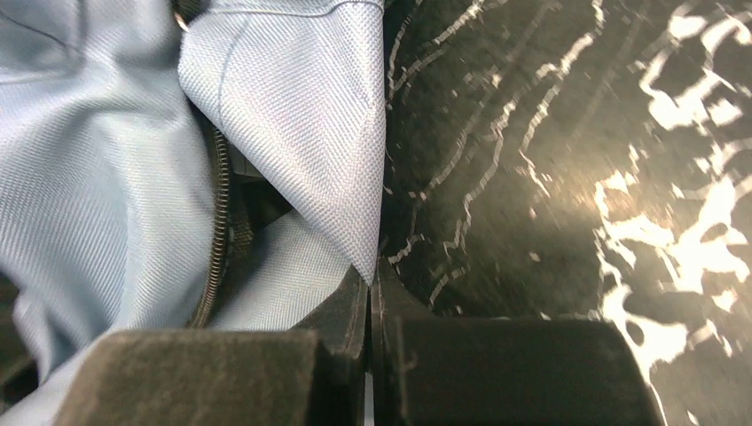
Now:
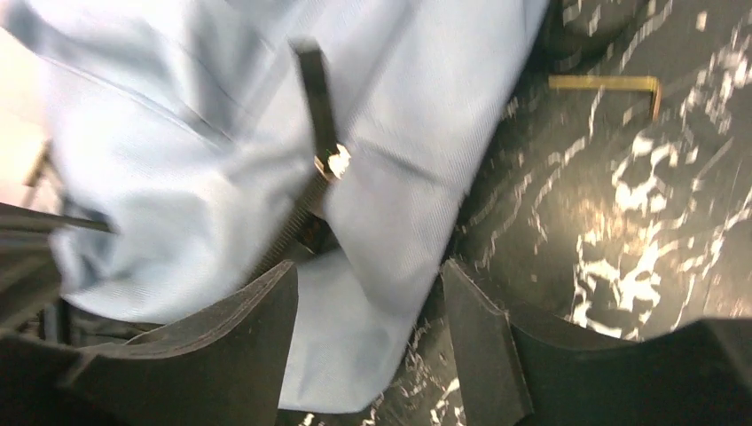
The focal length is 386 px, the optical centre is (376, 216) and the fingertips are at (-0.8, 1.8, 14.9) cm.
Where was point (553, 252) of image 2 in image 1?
[560, 212]
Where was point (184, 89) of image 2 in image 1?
out of view
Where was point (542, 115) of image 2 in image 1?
[520, 5]
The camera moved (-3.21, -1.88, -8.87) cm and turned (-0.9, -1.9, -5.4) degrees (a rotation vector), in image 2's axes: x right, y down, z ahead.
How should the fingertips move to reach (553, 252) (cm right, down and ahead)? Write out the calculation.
Same point in image 1: (560, 212)
Lens distortion: small
Corrected for the turn = (560, 212) rotated by (0.9, 1.9, 5.4) degrees = (576, 224)
Parallax in y = 224 - 252 = -28 px
Pixels from centre = 224 - 216 = 8 px
Depth = (focal length * move down - pixels from centre * move ahead) / parallax = (386 * (-1.88) - 8 * (-8.87)) / (-28) = (-725.68 - (-70.96)) / (-28) = -654.72 / (-28) = 23.4 cm
Right of the camera = (x - centre x) * depth / focal length = (553 - 376) * 23.4 / 386 = 10.7 cm
Down from the camera = (y - centre y) * depth / focal length = (252 - 216) * 23.4 / 386 = 2.2 cm
Offset = (right, down, depth) - fingertips = (10.7, 2.2, 23.4) - (-0.8, 1.8, 14.9) = (11.5, 0.4, 8.5) cm
Would closing now pinch that exact spot? no
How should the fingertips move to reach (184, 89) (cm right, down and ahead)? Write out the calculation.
Same point in image 1: out of view, so can't triangulate
Estimated depth: about 19.2 cm
Right of the camera: about -9.7 cm
Down from the camera: about -6.4 cm
Offset = (right, down, depth) - fingertips = (-9.7, -6.4, 19.2) - (-0.8, 1.8, 14.9) = (-8.9, -8.2, 4.3) cm
Would closing now pinch that exact spot? no
